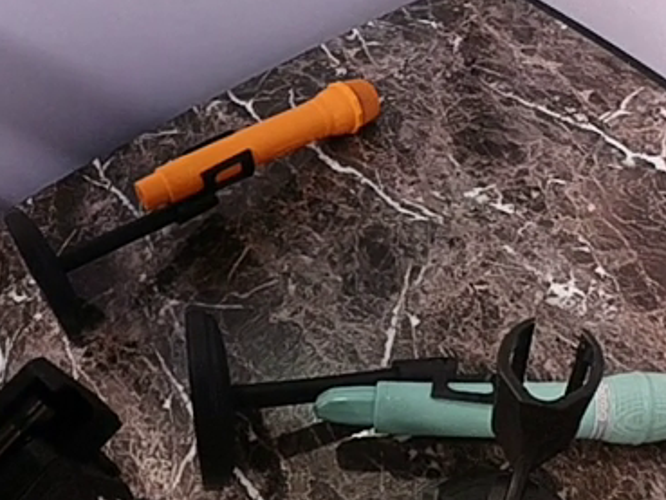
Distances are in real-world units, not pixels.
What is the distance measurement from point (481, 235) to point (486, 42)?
25.7 cm

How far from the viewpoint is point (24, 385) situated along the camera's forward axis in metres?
0.163

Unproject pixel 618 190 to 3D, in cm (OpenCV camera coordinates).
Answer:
(23.6, -4.6, 47.4)

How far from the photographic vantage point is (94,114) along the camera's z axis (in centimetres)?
63.6

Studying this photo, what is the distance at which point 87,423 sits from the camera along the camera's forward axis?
0.190 m

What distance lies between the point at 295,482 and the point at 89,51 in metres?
0.469

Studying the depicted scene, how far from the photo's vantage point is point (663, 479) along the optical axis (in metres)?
0.335

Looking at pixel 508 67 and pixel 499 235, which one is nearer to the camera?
pixel 499 235

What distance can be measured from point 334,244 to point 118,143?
33.0 cm

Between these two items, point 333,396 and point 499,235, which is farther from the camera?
point 499,235

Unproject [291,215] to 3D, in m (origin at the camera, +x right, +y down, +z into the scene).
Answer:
(-0.035, -0.029, 0.520)

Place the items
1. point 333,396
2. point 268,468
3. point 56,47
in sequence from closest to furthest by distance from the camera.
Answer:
point 333,396, point 268,468, point 56,47

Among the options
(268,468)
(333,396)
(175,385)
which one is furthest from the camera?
(175,385)

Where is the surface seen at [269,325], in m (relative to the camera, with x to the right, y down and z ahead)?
(-0.047, 0.057, 0.458)

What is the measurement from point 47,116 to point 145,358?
317 millimetres

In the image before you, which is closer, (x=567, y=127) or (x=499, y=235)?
(x=499, y=235)

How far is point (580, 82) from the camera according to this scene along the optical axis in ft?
1.828

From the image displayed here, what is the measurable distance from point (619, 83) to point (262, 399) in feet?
1.457

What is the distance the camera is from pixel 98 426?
193mm

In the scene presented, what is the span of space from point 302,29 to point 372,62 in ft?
0.404

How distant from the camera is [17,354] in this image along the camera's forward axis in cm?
48.0

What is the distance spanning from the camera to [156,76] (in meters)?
0.647

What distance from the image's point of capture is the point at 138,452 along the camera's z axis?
41.1 centimetres
